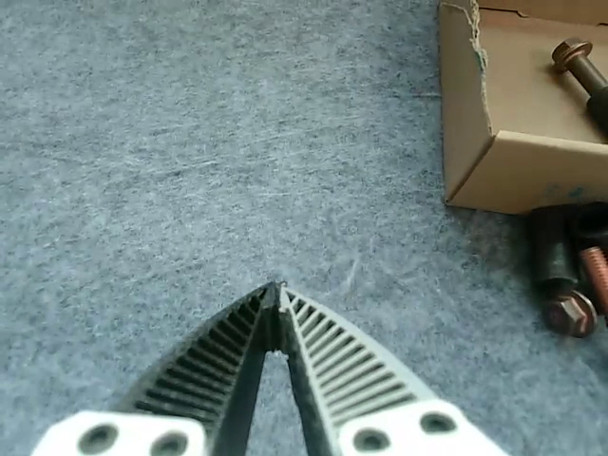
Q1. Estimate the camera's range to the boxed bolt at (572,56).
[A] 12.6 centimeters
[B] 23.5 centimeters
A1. [B] 23.5 centimeters

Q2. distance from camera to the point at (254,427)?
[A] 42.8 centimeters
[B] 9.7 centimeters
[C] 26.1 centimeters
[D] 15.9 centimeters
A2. [D] 15.9 centimeters

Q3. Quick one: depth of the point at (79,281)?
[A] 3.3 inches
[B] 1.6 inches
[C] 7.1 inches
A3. [C] 7.1 inches

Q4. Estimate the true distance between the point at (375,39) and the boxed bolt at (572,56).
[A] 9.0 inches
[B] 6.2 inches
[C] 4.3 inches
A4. [C] 4.3 inches

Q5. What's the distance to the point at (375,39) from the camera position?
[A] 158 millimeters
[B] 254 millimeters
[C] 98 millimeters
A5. [B] 254 millimeters

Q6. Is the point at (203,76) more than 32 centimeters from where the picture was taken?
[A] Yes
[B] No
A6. [B] No

